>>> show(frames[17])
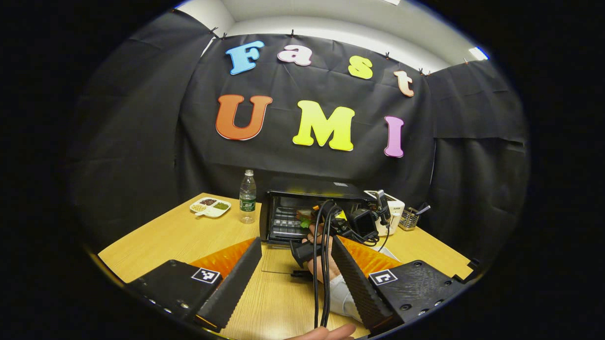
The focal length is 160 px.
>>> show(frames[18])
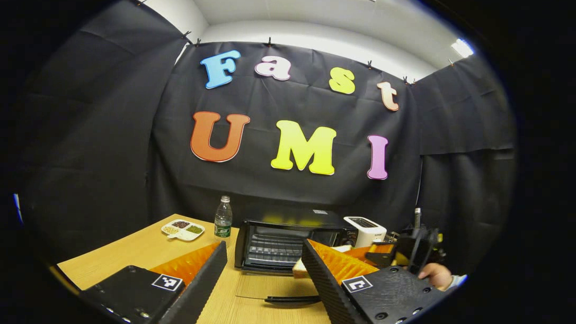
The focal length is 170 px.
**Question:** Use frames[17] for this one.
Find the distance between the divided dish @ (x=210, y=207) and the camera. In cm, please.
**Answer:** approx. 51.5 cm

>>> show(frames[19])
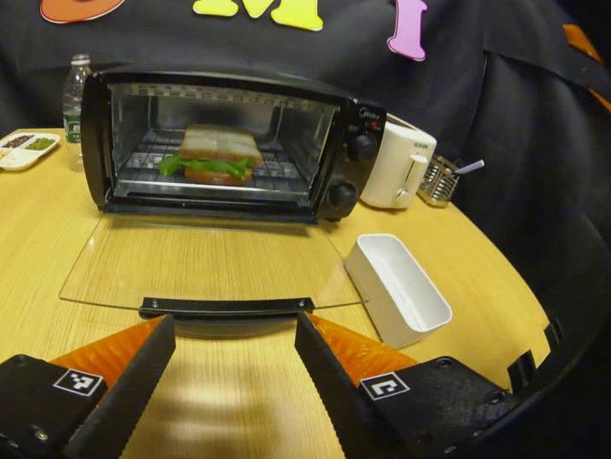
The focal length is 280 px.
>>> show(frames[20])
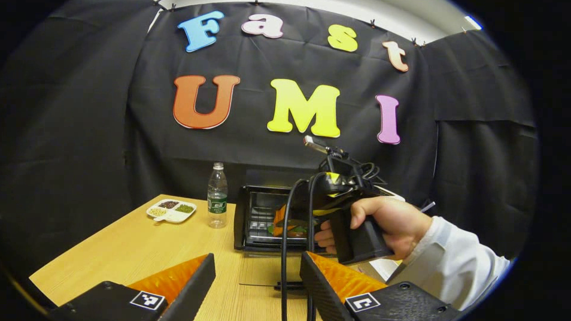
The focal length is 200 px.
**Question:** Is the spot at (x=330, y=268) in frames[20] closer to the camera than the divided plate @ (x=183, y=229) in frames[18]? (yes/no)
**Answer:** yes

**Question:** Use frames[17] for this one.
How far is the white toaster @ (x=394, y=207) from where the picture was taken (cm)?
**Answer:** approx. 45.8 cm

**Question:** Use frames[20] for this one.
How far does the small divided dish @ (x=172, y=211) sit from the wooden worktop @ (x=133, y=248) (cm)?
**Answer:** approx. 21.9 cm

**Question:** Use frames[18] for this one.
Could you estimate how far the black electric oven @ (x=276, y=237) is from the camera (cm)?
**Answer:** approx. 55.6 cm

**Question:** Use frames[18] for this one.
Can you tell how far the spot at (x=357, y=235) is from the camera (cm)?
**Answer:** approx. 38.9 cm

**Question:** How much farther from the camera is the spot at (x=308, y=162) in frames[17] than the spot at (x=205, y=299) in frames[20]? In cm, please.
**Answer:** 57.9 cm

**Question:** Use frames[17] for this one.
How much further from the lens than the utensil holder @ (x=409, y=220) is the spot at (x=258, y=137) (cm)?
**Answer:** approx. 23.8 cm

